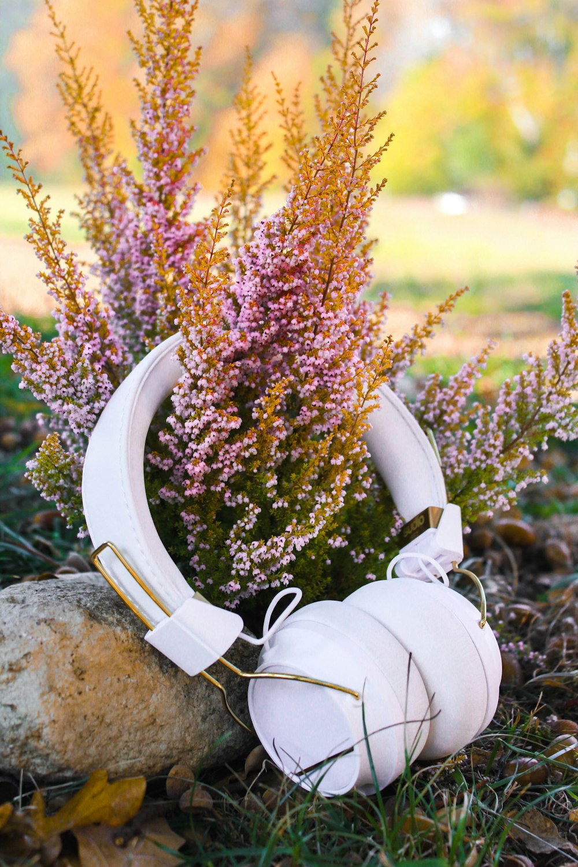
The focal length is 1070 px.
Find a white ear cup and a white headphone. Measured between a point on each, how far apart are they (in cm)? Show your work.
White ear cup: at (337, 712), depth ≈ 42.2 cm
White headphone: at (314, 649), depth ≈ 42.9 cm
Gap across the image ≈ 2.5 cm
Depth gap = 42.9 - 42.2 = 0.7 cm
Straight-line distance = √(gap across the image² + depth gap²) = √(2.5² + 0.7²) = 2.6 cm
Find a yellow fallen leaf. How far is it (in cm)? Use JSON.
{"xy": [92, 804], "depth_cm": 40.0}
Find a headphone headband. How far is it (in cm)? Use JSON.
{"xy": [147, 549], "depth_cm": 42.9}
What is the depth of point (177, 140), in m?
0.53
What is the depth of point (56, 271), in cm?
48.8
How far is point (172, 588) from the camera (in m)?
0.43
